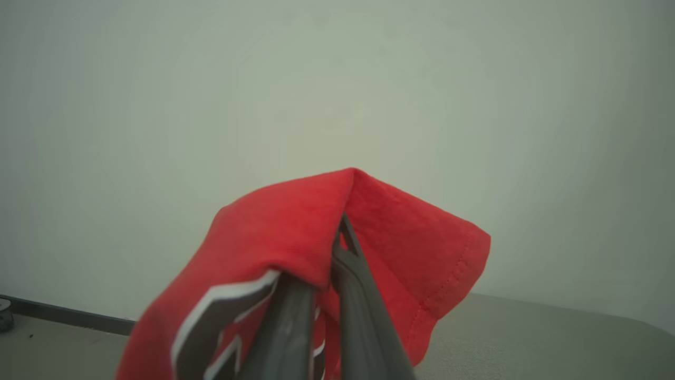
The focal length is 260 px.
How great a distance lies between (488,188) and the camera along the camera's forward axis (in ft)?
2.00

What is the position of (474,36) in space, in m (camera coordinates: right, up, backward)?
(0.274, 0.343, -0.517)

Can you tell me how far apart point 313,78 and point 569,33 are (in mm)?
538

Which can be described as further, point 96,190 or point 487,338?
point 96,190

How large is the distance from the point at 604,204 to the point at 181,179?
1.03 metres

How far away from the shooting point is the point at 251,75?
524mm

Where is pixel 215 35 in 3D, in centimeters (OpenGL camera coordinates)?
(-23.9, 33.1, -49.7)

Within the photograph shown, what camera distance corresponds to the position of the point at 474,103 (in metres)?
0.56

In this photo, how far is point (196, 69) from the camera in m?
0.52

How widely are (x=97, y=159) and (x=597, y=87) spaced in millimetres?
1115

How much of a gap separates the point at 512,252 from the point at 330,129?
0.55m

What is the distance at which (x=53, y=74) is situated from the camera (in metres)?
0.50

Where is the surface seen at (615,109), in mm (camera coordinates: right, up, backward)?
(638, 221, -568)

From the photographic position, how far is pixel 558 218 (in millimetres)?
640

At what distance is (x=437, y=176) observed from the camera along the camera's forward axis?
1.967ft

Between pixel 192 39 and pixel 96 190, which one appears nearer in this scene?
pixel 192 39

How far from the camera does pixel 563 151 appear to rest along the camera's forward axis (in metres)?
0.59

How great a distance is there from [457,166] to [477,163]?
4.5 cm

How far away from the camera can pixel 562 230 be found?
0.65m

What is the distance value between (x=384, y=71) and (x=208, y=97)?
36.6 centimetres

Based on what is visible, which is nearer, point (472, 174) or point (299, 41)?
point (299, 41)
